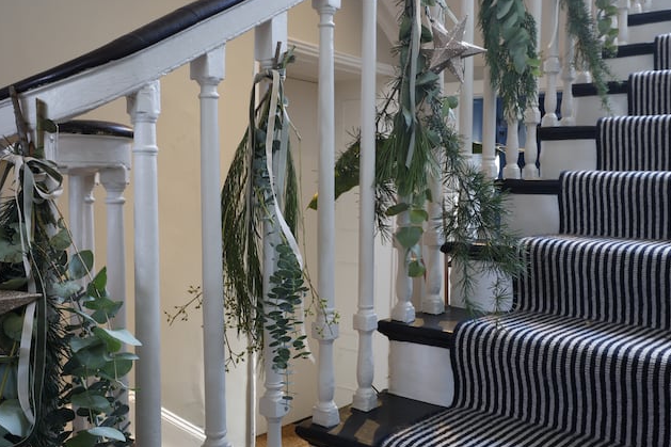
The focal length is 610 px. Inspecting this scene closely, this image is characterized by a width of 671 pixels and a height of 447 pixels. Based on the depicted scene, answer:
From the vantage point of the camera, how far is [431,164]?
1235 millimetres

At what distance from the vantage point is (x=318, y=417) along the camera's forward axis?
118cm

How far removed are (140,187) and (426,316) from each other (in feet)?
2.45

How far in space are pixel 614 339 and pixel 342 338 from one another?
9.34ft

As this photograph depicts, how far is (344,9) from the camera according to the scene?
10.8 feet

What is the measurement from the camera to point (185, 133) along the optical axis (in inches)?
97.8

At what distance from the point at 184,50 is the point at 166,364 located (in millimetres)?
1851

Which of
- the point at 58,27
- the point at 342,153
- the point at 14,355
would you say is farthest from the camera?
the point at 58,27

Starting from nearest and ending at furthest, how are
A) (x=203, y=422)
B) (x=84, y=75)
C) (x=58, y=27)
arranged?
(x=84, y=75), (x=58, y=27), (x=203, y=422)

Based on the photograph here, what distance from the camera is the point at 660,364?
1016 millimetres

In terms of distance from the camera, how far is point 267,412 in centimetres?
107

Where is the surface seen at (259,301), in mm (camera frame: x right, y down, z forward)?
(-132, 136, 1054)

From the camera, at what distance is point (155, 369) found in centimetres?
92

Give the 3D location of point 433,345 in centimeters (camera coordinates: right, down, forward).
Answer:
(20, 25, 126)

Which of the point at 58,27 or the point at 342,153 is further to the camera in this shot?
the point at 58,27

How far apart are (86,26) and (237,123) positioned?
29.3 inches

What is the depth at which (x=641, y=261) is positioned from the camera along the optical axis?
1.23m

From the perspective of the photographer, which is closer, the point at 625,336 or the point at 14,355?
the point at 14,355

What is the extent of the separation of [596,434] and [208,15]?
96 centimetres

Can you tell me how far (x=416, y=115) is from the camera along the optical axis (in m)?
1.23

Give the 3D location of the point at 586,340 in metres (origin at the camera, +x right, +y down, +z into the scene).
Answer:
(0.46, 0.21, 1.12)

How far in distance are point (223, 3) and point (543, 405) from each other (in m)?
0.90
